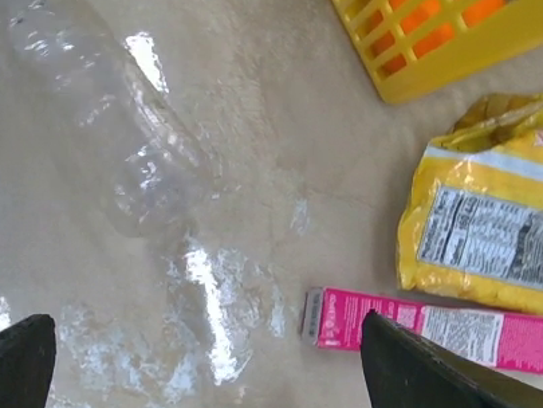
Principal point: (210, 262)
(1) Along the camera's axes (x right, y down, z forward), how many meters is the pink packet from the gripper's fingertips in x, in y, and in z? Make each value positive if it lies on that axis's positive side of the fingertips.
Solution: 0.186, 0.032, 0.186
